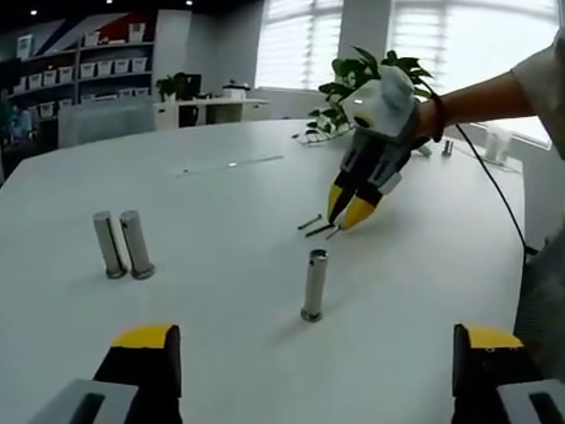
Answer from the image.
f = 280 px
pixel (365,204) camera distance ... 0.32 meters.
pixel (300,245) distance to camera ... 0.32 meters.
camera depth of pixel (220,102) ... 3.18 meters.
